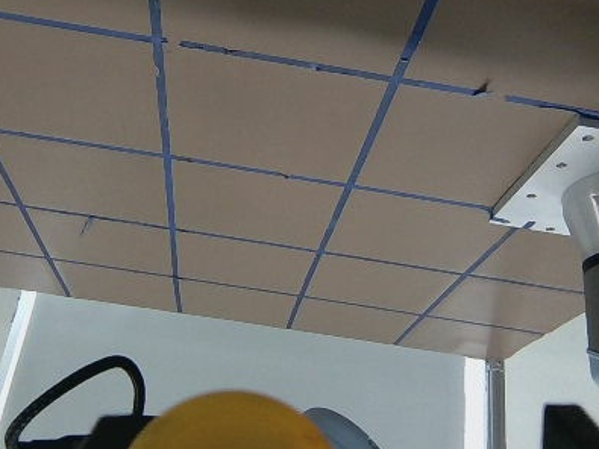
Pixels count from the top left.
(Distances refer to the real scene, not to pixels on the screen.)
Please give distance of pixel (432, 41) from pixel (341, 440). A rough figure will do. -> 0.37 meters
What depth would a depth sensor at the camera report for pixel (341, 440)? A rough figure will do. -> 0.41 meters
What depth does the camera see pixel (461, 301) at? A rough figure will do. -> 1.26 meters
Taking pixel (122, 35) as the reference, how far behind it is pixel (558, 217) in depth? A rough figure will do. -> 0.23 meters
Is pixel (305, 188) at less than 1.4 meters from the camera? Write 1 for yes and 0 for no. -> 1
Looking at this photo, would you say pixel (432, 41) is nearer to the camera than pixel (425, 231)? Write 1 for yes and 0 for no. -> 1
